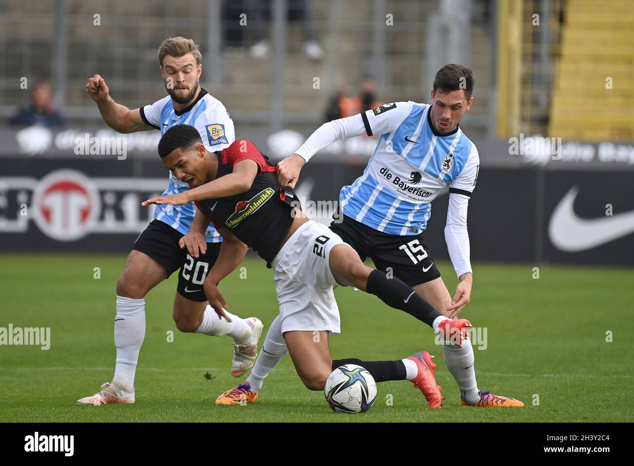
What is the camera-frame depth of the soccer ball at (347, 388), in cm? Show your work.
Edge pixels: (324, 389), (377, 389)
True size parallel to the image plane ≈ 31.0 cm
Size in pixels = 377 - 324 = 53 px
Focal length ≈ 940 px
Distance from the camera = focal length · true size / size in pixels = 940 · 31.0 / 53 = 549.8 cm
